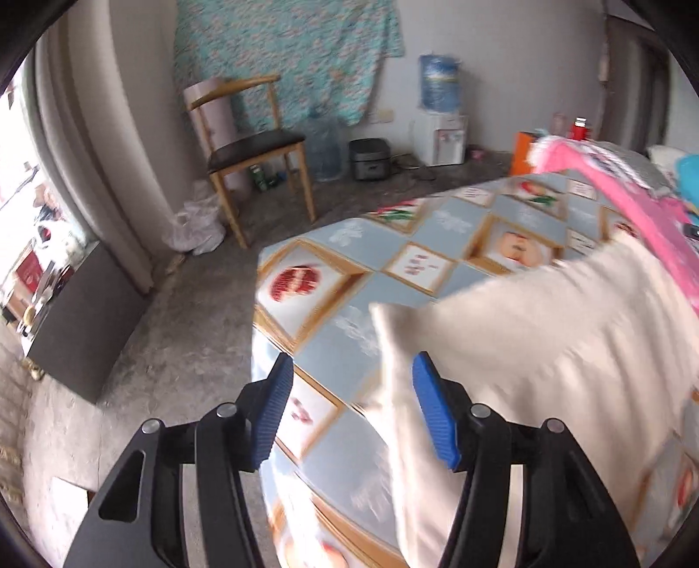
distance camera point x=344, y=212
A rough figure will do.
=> 49in.
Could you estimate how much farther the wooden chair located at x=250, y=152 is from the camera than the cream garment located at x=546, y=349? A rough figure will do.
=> 28in.
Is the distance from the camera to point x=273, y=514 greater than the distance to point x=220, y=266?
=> Nope.
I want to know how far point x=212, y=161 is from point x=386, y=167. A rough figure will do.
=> 36in.
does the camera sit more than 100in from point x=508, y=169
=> Nope.
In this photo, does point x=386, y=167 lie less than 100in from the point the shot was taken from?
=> Yep.
